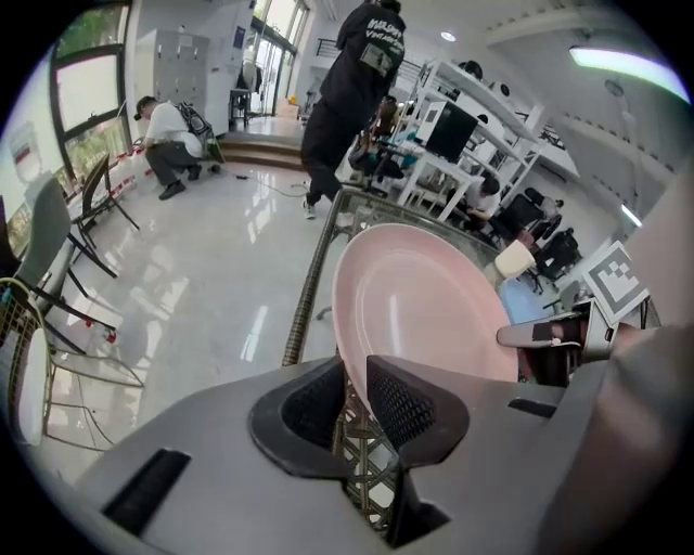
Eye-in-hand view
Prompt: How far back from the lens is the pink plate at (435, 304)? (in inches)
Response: 6.3 in

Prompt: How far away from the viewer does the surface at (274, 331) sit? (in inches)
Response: 30.4 in

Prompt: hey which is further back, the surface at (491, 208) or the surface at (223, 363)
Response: the surface at (491, 208)

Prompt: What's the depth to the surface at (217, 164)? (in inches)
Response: 54.3 in

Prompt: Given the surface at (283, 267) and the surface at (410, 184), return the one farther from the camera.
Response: the surface at (410, 184)

